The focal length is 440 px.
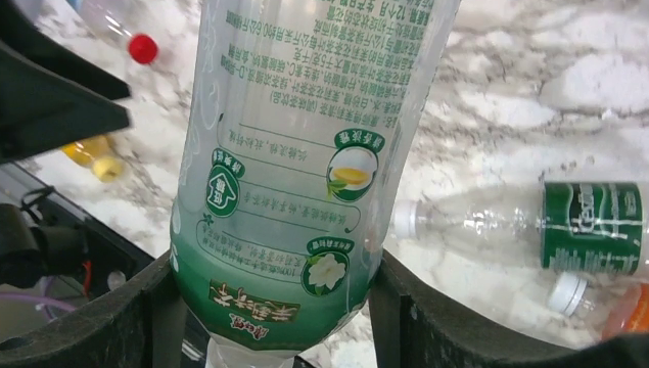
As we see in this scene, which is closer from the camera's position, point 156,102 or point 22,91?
point 22,91

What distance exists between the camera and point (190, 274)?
11.1cm

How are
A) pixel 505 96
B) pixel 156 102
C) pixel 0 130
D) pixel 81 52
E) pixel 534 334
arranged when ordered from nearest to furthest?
pixel 0 130 < pixel 534 334 < pixel 505 96 < pixel 156 102 < pixel 81 52

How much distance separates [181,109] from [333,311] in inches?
18.10

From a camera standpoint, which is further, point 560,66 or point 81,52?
point 81,52

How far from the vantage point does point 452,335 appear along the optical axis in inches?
2.92

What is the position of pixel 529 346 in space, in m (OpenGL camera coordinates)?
(0.030, -0.024, -0.066)

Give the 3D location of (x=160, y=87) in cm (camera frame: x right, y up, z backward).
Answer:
(-20.1, 11.8, -53.5)

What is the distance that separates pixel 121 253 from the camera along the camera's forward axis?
1.756 ft

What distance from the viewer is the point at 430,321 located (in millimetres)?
83

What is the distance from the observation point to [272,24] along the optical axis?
88mm

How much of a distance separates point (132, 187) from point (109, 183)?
0.135 ft

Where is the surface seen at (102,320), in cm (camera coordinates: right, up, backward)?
(-4.3, -2.6, -8.1)

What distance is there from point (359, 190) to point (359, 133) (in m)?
0.01

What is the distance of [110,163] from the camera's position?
52.7cm

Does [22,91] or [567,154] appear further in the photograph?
[567,154]

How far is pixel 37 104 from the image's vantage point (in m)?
0.26

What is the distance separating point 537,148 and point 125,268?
469 millimetres

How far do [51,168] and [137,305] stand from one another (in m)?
0.62

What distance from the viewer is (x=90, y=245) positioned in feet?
1.82

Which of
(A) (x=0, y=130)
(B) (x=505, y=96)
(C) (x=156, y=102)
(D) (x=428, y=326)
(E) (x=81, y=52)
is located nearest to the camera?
(D) (x=428, y=326)

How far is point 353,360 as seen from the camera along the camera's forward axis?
1.368ft

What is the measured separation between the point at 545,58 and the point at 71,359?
0.40m
